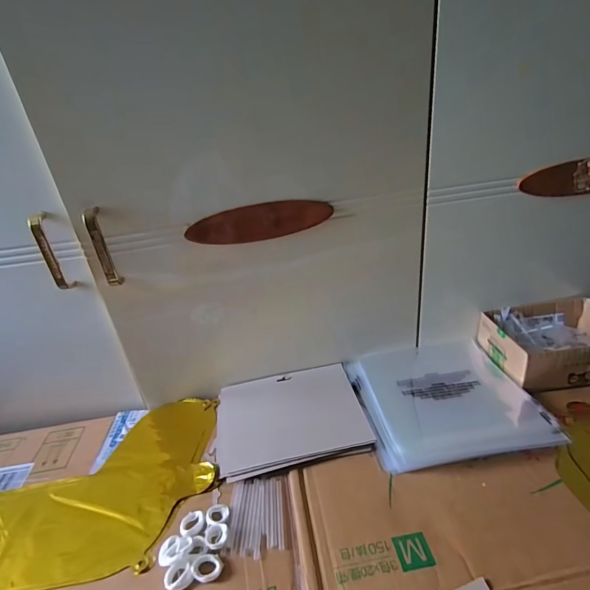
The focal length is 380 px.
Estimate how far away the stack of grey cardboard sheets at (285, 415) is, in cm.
55.2
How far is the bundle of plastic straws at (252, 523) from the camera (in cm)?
43.1
